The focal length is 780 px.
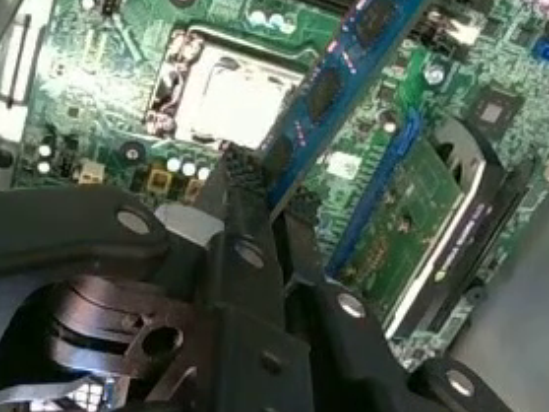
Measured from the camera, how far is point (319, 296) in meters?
0.13

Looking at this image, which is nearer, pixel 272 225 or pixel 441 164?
pixel 272 225

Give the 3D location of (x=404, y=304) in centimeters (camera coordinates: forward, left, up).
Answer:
(32.0, -5.2, -4.0)

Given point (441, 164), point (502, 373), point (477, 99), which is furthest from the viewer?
point (502, 373)

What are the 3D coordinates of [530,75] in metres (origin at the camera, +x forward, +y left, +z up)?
(0.353, -0.109, 0.055)

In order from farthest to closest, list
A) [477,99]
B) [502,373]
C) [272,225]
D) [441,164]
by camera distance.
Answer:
[502,373]
[477,99]
[441,164]
[272,225]

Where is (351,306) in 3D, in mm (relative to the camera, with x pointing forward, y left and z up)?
(131, -13, -17)

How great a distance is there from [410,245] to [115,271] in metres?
0.23

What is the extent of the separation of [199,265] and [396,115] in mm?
245

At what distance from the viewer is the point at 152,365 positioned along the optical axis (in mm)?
112

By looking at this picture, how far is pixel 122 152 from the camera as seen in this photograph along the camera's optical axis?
350 millimetres

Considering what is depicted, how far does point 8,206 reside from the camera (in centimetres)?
10.3

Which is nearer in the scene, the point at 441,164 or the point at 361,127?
the point at 441,164

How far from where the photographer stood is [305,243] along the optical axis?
14.7 centimetres

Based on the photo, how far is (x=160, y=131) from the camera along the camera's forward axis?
1.128 ft

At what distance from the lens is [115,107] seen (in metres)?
0.34

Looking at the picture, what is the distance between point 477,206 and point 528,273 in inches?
4.08

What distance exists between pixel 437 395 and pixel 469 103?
10.32 inches

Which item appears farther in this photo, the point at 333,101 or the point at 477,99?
the point at 477,99

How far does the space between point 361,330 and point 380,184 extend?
0.24 m

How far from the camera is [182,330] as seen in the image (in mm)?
109

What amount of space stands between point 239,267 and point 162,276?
0.040 feet

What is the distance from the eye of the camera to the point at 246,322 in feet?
0.33
